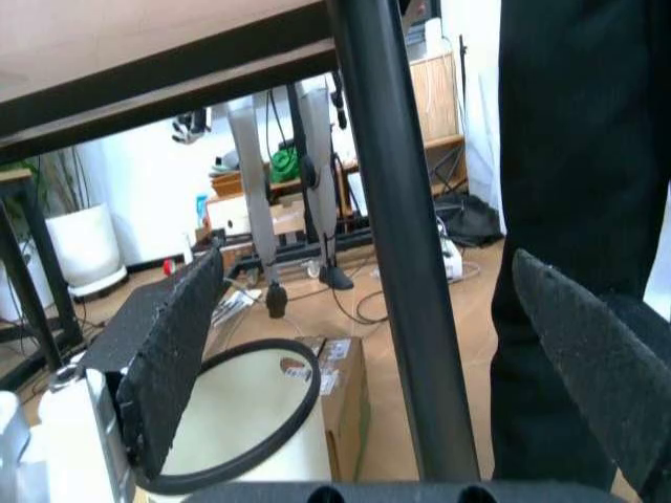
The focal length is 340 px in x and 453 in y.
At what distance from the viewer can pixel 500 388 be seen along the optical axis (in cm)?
47.7

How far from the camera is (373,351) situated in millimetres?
1305

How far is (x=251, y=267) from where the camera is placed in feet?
6.675

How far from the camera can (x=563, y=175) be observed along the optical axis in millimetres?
379

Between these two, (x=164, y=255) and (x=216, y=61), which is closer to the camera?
(x=216, y=61)

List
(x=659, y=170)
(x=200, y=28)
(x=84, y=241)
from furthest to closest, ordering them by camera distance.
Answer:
1. (x=84, y=241)
2. (x=200, y=28)
3. (x=659, y=170)

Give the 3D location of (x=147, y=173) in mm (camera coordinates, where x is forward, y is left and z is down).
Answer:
(2788, 1494, -487)

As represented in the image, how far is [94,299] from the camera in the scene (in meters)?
2.674

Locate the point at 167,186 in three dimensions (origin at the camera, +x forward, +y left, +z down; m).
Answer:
(2.807, 1.338, -0.413)

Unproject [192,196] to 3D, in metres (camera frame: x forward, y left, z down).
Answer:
(2.817, 1.133, -0.349)

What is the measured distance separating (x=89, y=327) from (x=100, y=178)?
1129 mm

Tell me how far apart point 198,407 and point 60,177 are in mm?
2876

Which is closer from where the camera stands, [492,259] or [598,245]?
[598,245]

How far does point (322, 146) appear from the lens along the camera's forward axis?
1.179m

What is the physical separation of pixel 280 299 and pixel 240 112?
49.9 cm

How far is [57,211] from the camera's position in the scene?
8.874 ft

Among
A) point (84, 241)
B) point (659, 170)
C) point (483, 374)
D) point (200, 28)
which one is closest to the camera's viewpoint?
point (659, 170)

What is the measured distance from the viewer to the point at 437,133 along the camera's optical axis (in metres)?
2.289

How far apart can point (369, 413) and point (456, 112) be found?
5.518ft

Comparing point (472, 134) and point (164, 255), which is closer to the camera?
point (472, 134)

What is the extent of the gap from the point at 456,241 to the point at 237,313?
123.8 centimetres

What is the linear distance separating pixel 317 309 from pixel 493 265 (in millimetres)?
881

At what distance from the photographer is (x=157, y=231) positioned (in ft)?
9.494
